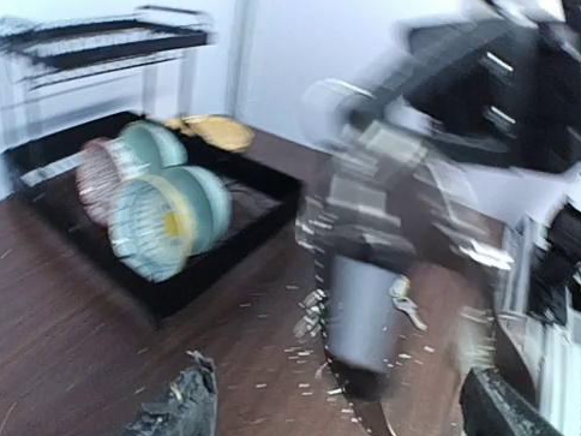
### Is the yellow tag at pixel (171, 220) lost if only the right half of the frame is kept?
yes

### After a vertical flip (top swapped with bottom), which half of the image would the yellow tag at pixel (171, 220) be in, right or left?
left

